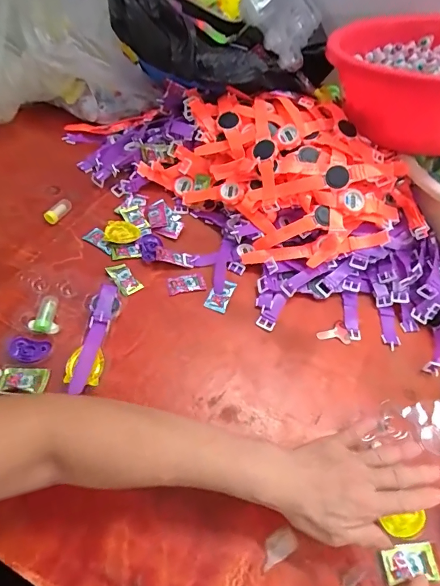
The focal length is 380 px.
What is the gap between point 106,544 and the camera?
354 millimetres

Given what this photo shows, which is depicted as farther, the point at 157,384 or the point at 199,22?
the point at 199,22

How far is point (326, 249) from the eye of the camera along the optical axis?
538 mm

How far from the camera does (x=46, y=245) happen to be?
55.4cm

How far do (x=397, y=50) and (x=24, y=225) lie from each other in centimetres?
68.8

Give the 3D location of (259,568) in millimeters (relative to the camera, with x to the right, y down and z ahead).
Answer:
(38, 262, 358)

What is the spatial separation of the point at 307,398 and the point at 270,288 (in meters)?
0.157

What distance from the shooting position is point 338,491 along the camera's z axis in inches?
13.15

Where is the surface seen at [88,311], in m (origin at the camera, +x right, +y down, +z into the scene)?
(-0.170, 0.024, 0.484)

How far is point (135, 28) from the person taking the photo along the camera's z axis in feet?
1.812

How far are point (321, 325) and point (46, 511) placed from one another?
1.260 ft

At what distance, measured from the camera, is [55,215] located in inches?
22.76

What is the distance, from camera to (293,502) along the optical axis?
0.327 meters

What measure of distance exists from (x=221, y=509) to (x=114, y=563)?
10.9cm

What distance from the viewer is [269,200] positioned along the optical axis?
21.02 inches

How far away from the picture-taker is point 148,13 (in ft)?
1.957

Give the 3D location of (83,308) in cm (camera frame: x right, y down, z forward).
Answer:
(-17.7, 2.0, 48.9)

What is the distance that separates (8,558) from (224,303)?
353mm

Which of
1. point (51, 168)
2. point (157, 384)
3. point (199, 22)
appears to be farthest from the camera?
point (51, 168)

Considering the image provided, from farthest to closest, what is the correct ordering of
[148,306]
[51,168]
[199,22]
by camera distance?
[51,168] → [199,22] → [148,306]

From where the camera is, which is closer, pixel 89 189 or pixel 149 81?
pixel 89 189

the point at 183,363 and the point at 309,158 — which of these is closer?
the point at 183,363

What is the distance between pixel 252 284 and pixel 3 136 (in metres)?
0.549
